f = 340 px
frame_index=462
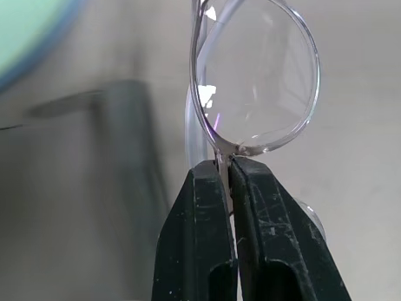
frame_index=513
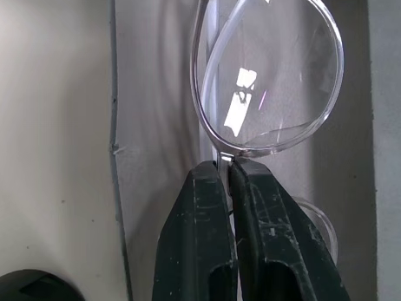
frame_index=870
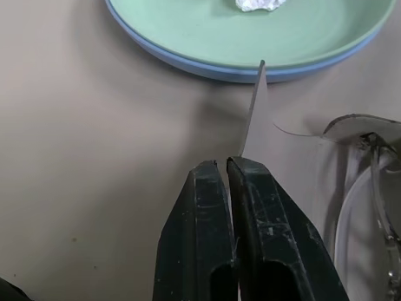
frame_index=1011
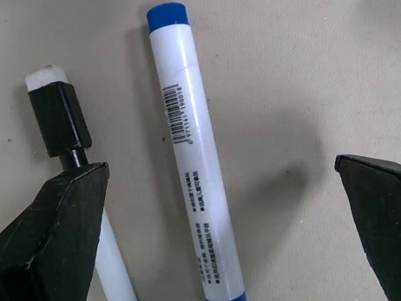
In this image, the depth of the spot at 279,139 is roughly 5 inches.
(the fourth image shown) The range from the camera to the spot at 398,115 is 5 inches.
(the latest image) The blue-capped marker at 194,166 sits 4 inches from the camera.
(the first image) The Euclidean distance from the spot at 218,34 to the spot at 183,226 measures 3 inches.
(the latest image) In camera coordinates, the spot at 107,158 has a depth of 5 inches.
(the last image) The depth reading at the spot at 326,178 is 5 inches.
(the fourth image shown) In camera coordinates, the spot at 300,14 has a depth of 4 inches.
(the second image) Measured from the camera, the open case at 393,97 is 4 inches away.
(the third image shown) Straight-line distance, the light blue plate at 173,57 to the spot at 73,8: 4 inches.
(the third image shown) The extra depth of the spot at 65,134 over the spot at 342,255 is 2 inches.
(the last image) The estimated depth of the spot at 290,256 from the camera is 5 inches.
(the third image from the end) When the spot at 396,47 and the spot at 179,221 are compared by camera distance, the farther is the spot at 396,47.
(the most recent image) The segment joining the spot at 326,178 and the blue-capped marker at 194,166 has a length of 2 inches.
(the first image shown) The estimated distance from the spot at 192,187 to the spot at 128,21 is 4 inches.
